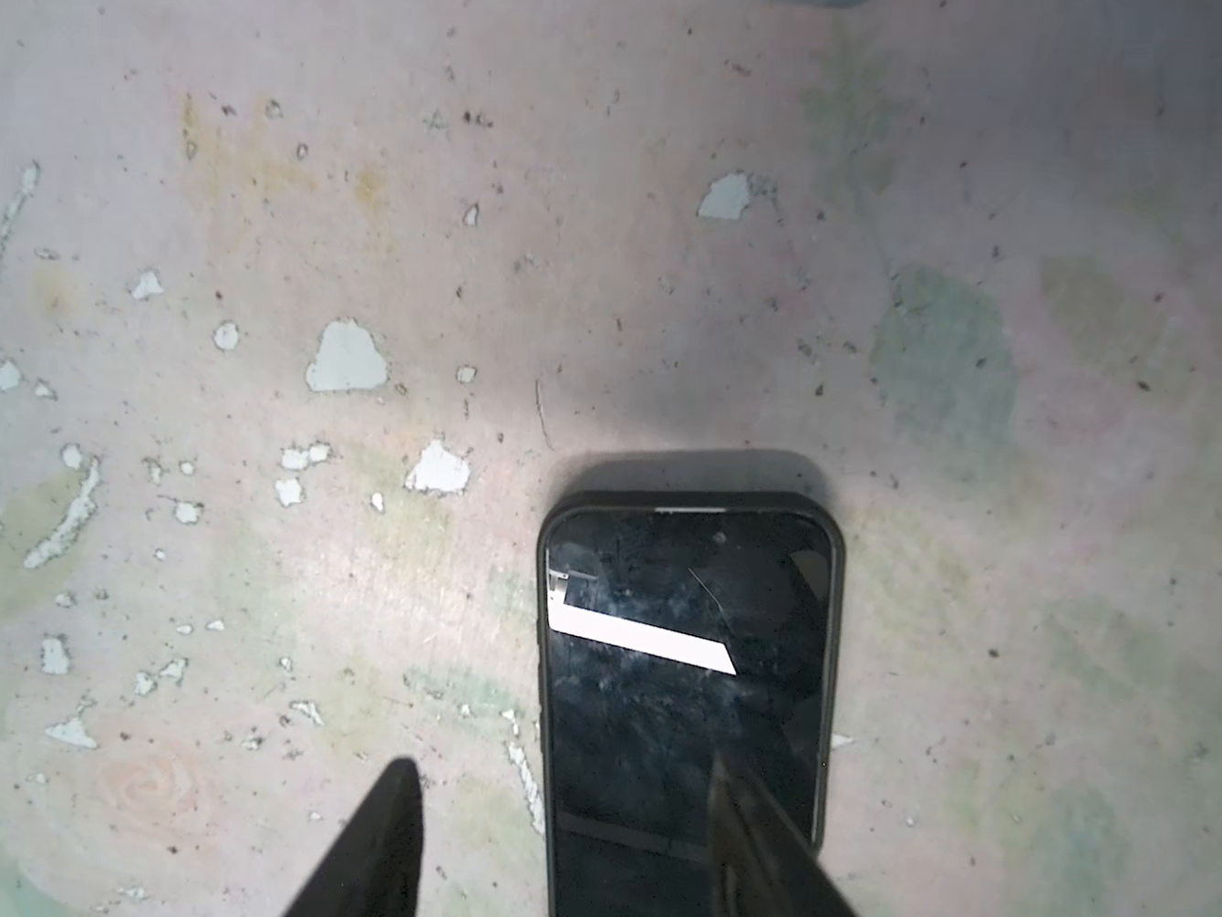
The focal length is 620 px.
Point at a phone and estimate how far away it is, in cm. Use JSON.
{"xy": [689, 587], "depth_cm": 15.6}
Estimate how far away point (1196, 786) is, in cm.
16.4
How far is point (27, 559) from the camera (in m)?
0.176
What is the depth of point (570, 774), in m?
0.172
